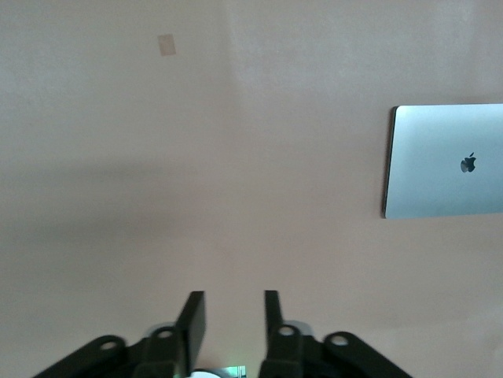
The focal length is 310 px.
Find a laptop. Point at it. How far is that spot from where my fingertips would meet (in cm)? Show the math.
Where the fingertips would meet: at (234, 307), depth ≈ 16.4 cm
Laptop: at (446, 147), depth ≈ 55.6 cm
Ahead = object depth - fingertip depth = 55.6 - 16.4 = 39.2 cm
Right of the fingertips ≈ 36.4 cm
Down from the fingertips ≈ -14.5 cm
Straight-line distance = sqrt(ahead^2 + right^2 + down^2) = sqrt(39.2^2 + 36.4^2 + (-14.5)^2) = 55.4 cm
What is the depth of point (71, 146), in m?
0.50
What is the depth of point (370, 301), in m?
0.64
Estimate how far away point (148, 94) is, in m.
0.49
